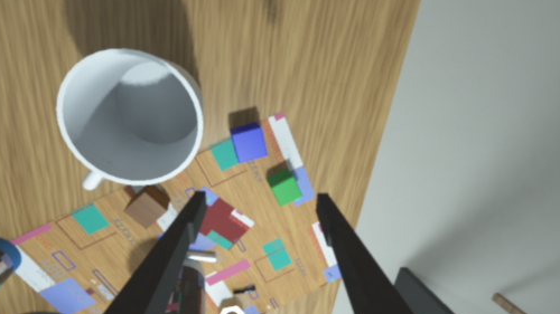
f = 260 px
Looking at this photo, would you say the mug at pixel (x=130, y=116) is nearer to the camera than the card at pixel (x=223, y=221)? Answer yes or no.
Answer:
yes
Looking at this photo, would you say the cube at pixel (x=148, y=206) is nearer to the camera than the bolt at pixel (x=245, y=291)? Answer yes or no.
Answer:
yes
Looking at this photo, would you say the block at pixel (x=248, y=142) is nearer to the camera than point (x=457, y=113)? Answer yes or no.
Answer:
yes
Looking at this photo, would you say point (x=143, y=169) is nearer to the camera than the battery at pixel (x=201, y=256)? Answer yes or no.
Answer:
yes
